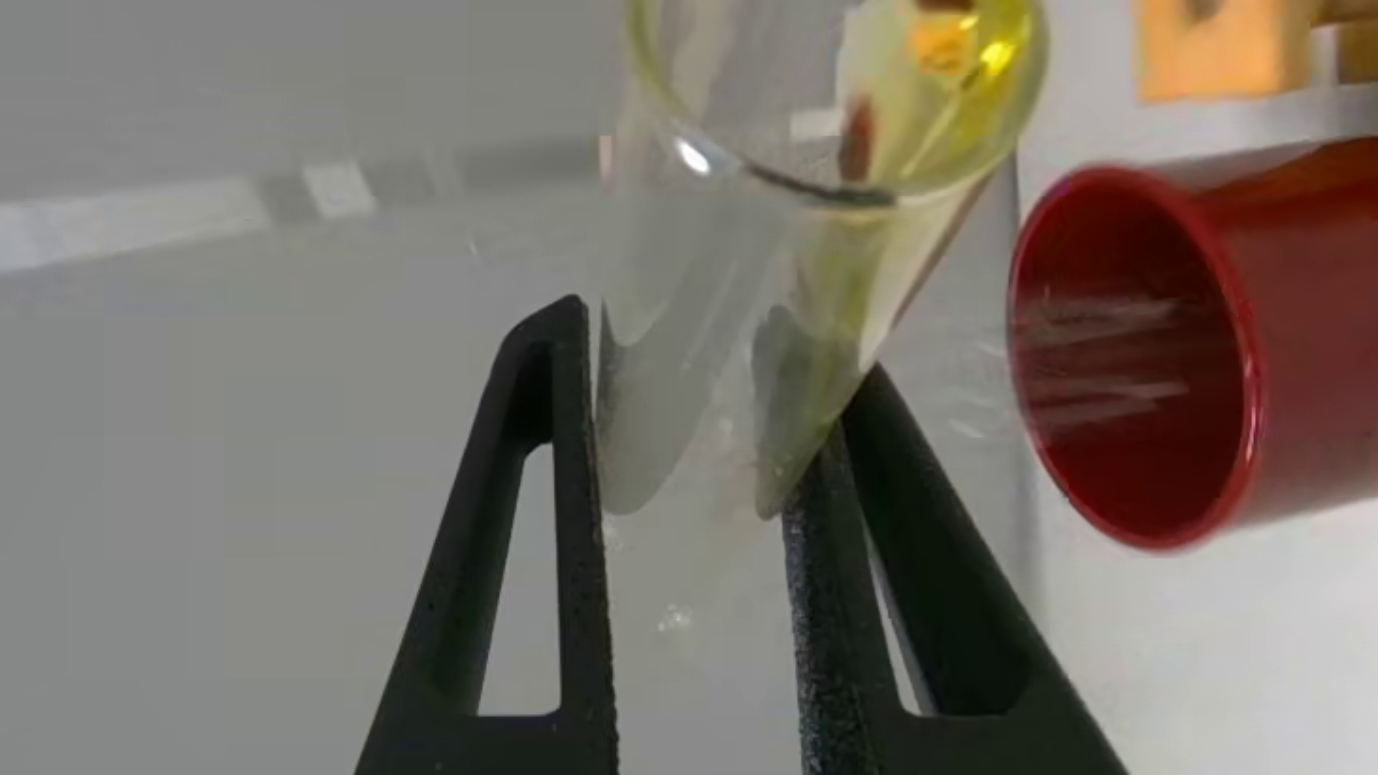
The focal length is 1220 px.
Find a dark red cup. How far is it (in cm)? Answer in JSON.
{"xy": [1311, 319], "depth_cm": 21.8}
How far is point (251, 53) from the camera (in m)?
0.378
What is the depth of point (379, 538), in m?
0.419
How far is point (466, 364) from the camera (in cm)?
41.1
